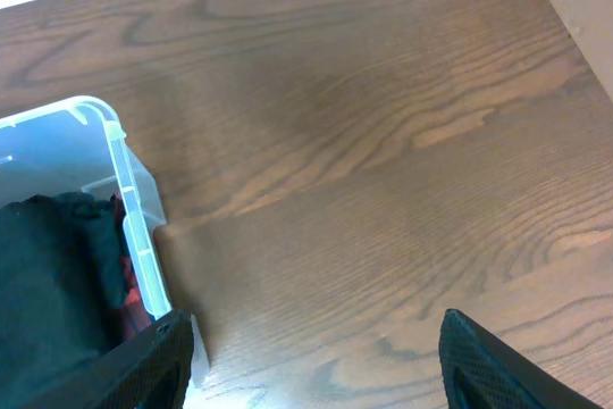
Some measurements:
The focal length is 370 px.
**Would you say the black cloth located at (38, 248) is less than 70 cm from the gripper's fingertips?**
yep

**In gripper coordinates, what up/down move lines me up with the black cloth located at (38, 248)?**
7.5 cm down

